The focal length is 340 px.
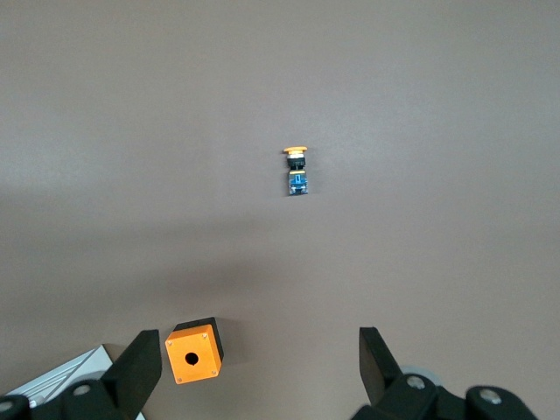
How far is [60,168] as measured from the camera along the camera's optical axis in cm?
57.8

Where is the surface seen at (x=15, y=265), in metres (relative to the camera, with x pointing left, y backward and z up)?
(0.474, -0.595, -0.096)

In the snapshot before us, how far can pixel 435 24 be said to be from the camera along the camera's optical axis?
1.811 ft

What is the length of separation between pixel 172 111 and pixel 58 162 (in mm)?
218

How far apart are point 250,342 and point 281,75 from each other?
46.9 cm

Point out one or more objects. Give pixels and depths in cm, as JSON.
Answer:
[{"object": "orange-capped button", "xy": [296, 169], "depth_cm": 54.9}]

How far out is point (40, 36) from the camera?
55.3 cm

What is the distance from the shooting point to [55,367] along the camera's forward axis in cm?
61.5

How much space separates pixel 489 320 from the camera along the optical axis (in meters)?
0.608

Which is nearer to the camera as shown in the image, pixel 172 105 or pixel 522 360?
pixel 172 105

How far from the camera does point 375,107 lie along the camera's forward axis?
0.567 meters

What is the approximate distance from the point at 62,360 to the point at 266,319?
1.254ft

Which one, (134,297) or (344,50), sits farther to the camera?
(134,297)

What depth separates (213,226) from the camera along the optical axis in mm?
589

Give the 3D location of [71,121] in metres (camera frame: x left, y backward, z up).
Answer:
(0.358, -0.569, 0.153)

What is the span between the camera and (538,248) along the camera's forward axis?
1.947ft

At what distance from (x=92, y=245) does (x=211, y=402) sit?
0.360 metres
